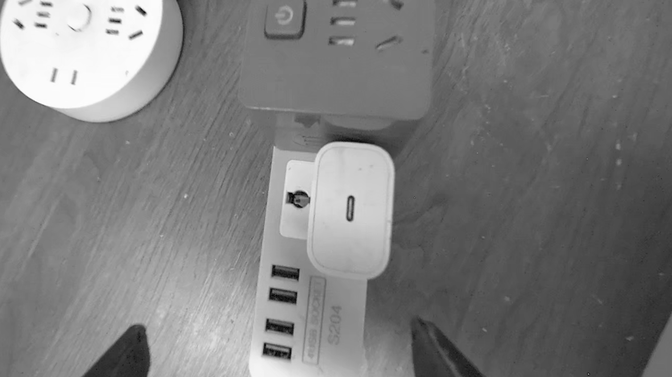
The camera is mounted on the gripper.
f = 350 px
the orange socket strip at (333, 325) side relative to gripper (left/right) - right
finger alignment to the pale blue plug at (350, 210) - right: 2.2 centimeters and up: 1.7 centimeters
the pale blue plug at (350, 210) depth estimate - 11.9 centimeters
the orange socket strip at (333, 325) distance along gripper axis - 4.2 centimeters
